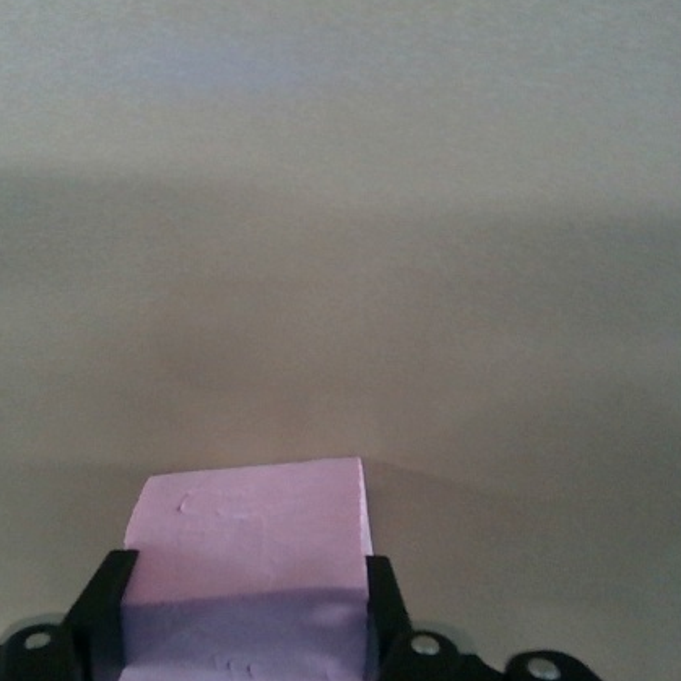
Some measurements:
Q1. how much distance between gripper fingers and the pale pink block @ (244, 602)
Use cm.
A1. roughly 3.2 centimetres

